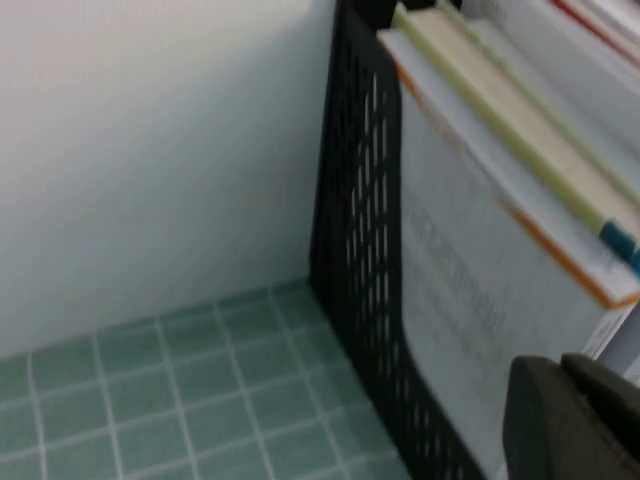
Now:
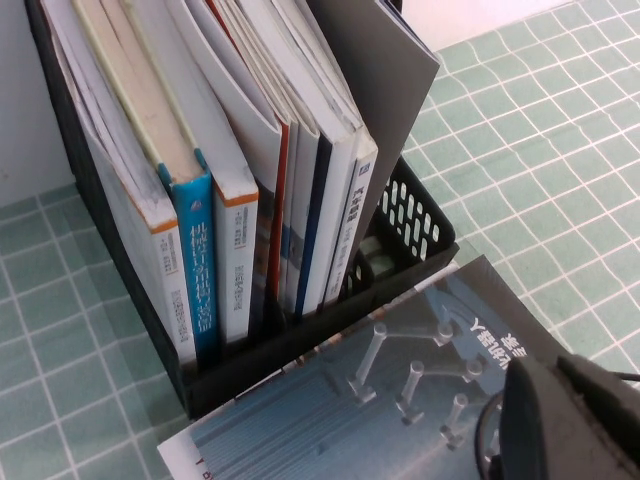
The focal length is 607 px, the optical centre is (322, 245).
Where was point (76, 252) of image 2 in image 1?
[308, 350]
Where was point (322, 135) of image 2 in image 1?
out of view
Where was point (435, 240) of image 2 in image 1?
out of view
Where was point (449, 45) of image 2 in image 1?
out of view
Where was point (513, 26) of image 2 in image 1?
out of view
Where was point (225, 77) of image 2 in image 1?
out of view
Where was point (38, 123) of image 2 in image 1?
[299, 205]
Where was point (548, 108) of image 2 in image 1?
out of view
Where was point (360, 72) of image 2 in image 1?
out of view
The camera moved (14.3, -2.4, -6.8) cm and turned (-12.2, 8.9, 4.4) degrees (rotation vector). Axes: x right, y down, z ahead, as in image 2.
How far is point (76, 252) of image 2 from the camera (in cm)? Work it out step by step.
Match in image 1: (308, 350)
Lens distortion: small
With the camera's turn undone = (308, 350) rotated by (12.2, -8.9, -4.4) degrees = (216, 225)
Disparity in x = 216 - 76 = 140 px
Pixels from centre = 216 - 322 = -106 px
Depth = (focal length × move right - pixels from centre × move ahead) / disparity = (607 × 14.3 - (-106) × (-6.8)) / 140 = (8680.1 - 720.8) / 140 = 7959.3 / 140 = 56.9 cm
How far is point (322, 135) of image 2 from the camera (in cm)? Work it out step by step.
Match in image 1: out of view, so can't triangulate
Depth ≈ 29.3 cm
